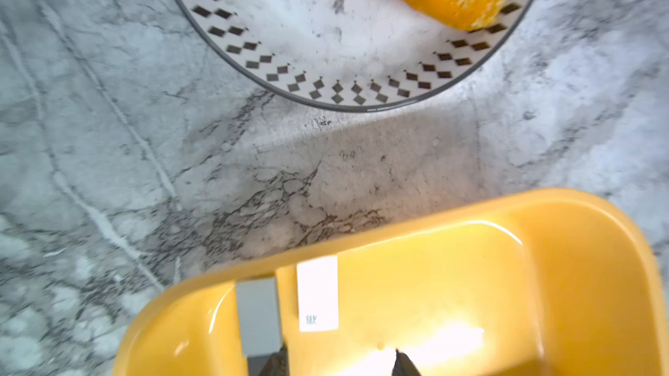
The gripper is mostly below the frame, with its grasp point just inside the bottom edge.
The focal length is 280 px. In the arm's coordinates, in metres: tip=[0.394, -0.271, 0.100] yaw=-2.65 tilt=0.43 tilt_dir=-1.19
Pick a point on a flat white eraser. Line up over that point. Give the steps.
Flat white eraser: at (316, 291)
Going straight down, the gripper lands at: (327, 294)
Offset right in the picture ≈ -0.006 m
Offset up in the picture ≈ 0.001 m
Picture right, in the arm's axes = (cos(yaw), sin(yaw)) = (cos(-2.65), sin(-2.65)) = (-0.882, -0.472)
Picture up, in the arm's axes = (-sin(yaw), cos(yaw)) = (0.472, -0.882)
Move = offset right × picture right + offset up × picture up = -0.006 × (-0.882, -0.472) + 0.001 × (0.472, -0.882) = (0.006, 0.002) m
Target = tip + move = (0.394, -0.271) + (0.006, 0.002) = (0.400, -0.269) m
Length of the move = √(0.006² + 0.002²) = 0.006 m
Already lined up (within 0.02 m)? 0.006 < 0.02, so yes
